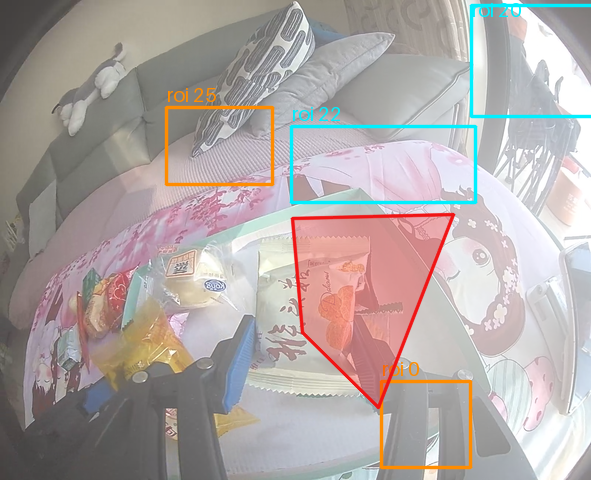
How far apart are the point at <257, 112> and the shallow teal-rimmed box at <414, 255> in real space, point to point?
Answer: 44.7 cm
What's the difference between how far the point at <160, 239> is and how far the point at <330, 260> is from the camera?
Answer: 18.3 cm
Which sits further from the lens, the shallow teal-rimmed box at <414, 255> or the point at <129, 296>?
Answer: the point at <129, 296>
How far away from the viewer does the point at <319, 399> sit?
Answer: 14.2 cm
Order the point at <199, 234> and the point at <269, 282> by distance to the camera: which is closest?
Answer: the point at <269, 282>
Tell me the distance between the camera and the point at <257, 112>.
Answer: 42.0 cm
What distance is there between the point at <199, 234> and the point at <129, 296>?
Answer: 12.7 cm
